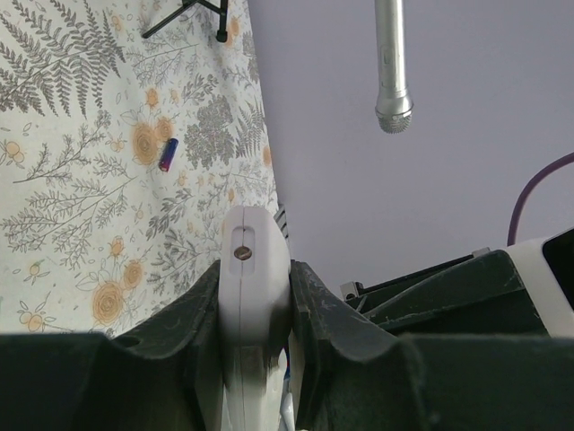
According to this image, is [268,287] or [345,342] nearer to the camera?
[345,342]

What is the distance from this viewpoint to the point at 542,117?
2.122 ft

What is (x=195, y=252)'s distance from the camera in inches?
20.34

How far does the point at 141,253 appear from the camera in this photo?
0.41 m

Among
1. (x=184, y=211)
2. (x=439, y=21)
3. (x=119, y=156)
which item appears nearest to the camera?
(x=119, y=156)

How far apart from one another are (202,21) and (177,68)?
107 millimetres

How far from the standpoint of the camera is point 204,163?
0.54 meters

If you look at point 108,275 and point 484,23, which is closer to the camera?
point 108,275

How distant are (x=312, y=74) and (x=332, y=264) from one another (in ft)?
1.34

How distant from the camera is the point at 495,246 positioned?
758mm

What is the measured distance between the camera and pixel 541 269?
202 millimetres

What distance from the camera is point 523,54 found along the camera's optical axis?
0.62 m

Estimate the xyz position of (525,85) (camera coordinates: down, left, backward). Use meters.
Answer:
(-0.209, -0.383, -0.637)

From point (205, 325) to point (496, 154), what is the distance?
73.1cm

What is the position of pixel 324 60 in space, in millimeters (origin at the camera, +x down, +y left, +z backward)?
(-281, -67, -706)

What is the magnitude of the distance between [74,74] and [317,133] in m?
0.50

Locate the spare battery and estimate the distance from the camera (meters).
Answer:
(168, 154), 0.443 meters

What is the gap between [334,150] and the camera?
2.523ft
